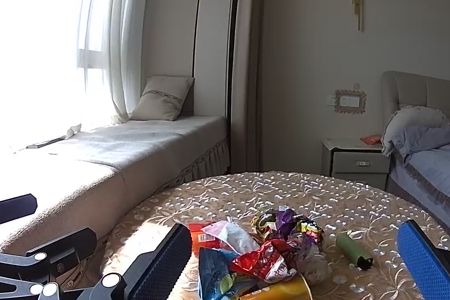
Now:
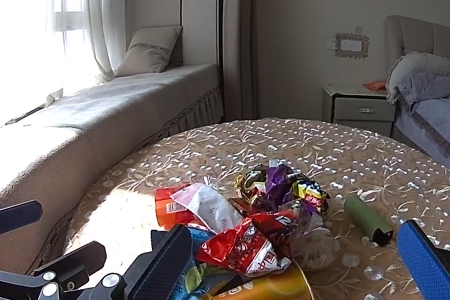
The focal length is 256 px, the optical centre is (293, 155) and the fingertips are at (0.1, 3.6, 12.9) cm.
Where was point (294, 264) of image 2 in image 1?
[298, 274]
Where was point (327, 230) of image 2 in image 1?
[322, 257]
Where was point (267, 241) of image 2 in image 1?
[280, 257]
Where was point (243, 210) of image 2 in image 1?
[258, 241]
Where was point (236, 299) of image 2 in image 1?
[257, 297]
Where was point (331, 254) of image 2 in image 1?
[325, 273]
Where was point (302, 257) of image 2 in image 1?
[304, 273]
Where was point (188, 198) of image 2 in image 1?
[217, 230]
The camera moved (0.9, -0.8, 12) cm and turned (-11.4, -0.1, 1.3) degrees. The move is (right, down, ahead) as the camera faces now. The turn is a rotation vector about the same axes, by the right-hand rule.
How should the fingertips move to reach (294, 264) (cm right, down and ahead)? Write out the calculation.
Match in image 1: (298, 274)
Lens distortion: too large to triangulate
Depth ≈ 22.2 cm
Right of the camera ≈ 0.1 cm
Down from the camera ≈ 10.1 cm
From the fingertips = (right, down, depth) − fingertips = (0.1, 10.1, 22.2) − (0.1, 3.6, 12.9) = (0.0, 6.5, 9.3) cm
Between the fingers? no
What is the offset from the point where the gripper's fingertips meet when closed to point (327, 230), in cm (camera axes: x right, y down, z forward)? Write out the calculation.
Match in image 1: (322, 257)
Lens distortion: too large to triangulate
Depth ≈ 29.5 cm
Right of the camera ≈ 4.1 cm
Down from the camera ≈ 9.0 cm
From the fingertips = (right, down, depth) − fingertips = (4.1, 9.0, 29.5) − (0.1, 3.6, 12.9) = (4.0, 5.4, 16.6) cm
Between the fingers? no
